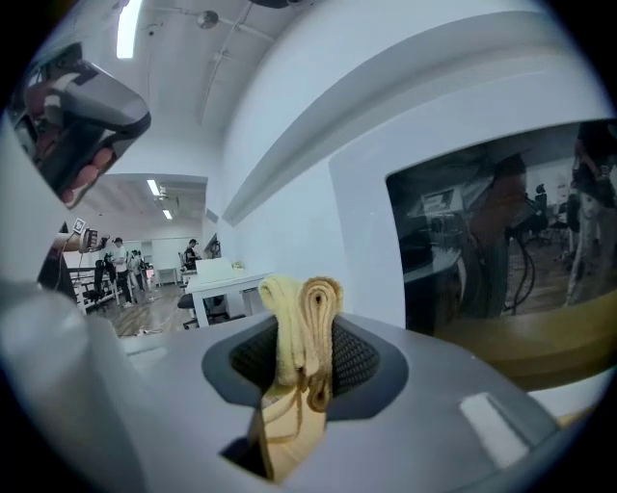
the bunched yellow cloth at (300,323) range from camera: 80 millimetres
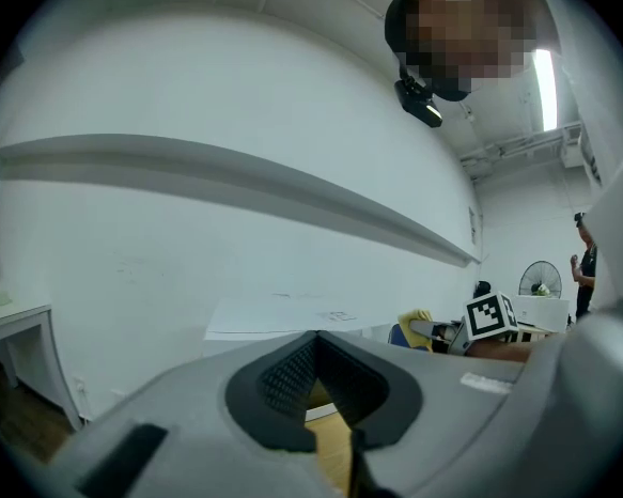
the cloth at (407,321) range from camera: 306 millimetres
